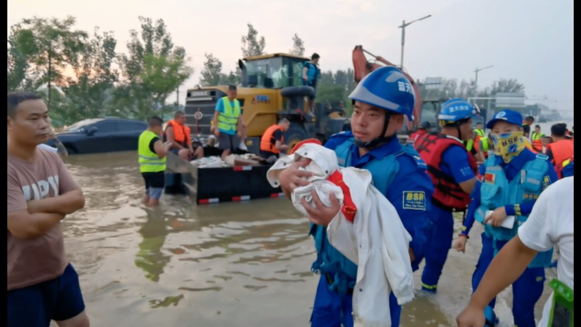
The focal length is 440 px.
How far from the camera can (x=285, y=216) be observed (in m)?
7.46

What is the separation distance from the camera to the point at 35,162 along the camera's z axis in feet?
8.25

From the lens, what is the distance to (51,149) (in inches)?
112

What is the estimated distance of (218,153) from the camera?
1031 cm

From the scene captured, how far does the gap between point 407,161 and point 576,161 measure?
73cm

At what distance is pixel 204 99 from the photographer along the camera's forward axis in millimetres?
12398

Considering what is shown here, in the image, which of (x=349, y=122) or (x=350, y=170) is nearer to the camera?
(x=350, y=170)

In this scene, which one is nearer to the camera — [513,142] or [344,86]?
[513,142]

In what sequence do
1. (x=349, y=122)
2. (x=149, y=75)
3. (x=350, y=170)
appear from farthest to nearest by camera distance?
(x=149, y=75)
(x=349, y=122)
(x=350, y=170)

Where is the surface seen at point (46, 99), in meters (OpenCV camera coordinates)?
(-13.85, -3.63, 25.11)

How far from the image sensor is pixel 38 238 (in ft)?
7.97

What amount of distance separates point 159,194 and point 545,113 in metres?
39.1

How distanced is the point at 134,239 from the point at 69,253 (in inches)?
33.6

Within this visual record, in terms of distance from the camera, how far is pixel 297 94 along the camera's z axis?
1187 cm

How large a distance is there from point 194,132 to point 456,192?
9.72 meters

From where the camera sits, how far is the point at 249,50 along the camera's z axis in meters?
47.3

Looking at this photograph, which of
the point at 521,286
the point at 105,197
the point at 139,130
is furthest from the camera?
the point at 139,130

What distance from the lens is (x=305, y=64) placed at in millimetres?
12211

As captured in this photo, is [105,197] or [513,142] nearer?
[513,142]

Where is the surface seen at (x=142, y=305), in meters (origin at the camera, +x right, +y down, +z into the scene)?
(-1.36, 1.30, 4.05)

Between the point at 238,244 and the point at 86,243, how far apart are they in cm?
199

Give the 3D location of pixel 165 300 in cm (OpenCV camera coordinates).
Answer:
(-118, 129, 418)

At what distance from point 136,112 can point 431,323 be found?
1258 inches
